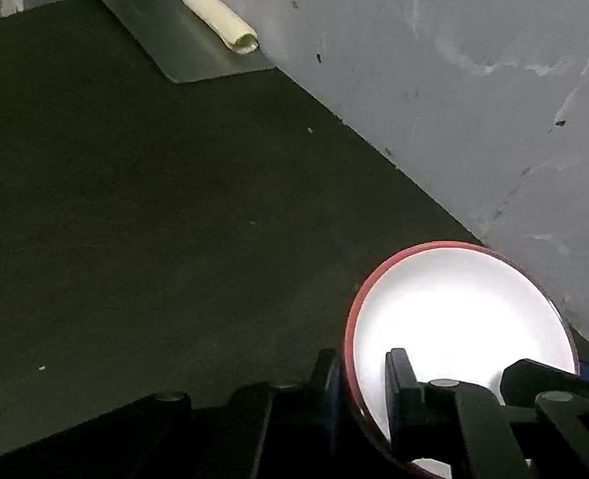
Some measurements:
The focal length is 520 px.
How much further from the camera does pixel (255, 231) appear to be than pixel (304, 344)? -> about 37 mm
Next: depth of pixel (84, 226) minus depth of pixel (567, 66). -> about 36 mm
Is pixel (421, 31) located more distant from the camera compared to pixel (376, 359)? -> yes
